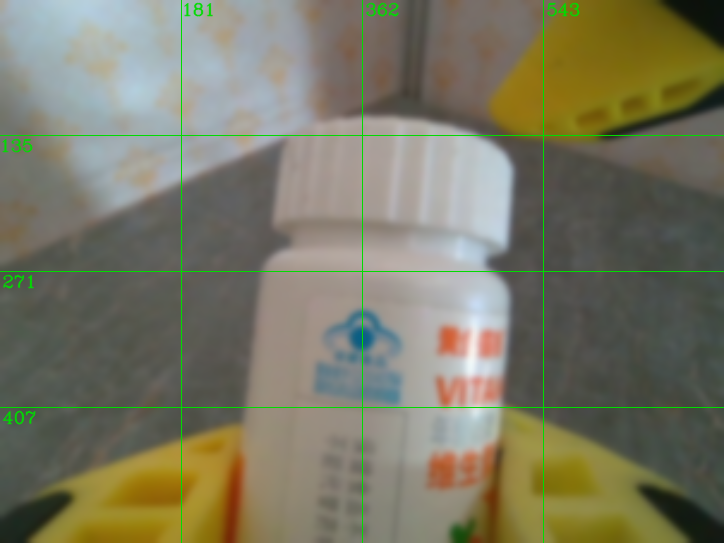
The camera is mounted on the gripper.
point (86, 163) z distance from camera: 46.3 centimetres
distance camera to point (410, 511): 6.2 centimetres
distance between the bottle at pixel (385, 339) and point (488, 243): 2.5 centimetres
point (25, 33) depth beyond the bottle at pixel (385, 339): 31.9 centimetres
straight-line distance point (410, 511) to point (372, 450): 1.0 centimetres
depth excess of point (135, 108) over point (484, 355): 40.7 centimetres
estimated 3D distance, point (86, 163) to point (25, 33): 12.3 centimetres
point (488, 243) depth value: 7.3 centimetres
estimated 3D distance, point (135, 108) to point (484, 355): 51.8 centimetres
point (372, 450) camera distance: 6.2 centimetres
